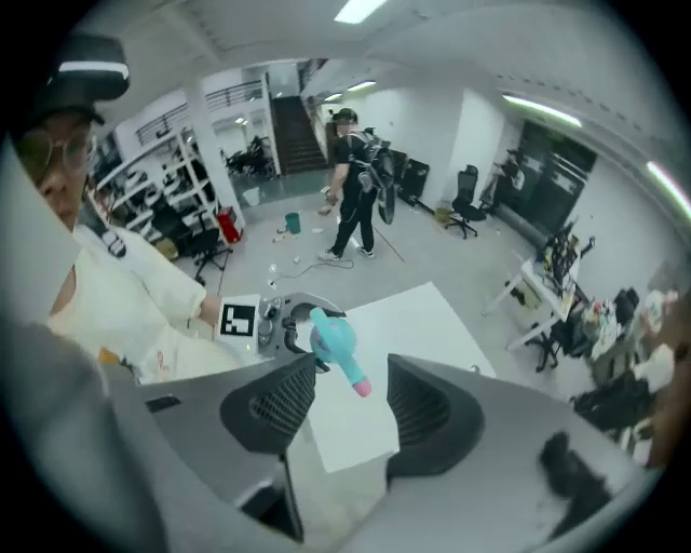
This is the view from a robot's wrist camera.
| camera-to-pixel (226, 322) distance (m) | 0.20 |
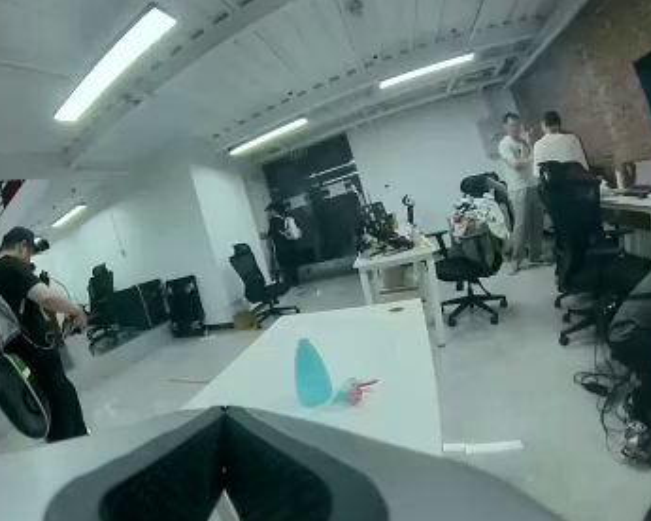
| camera-to-pixel (363, 142) distance (m) | 5.29 |
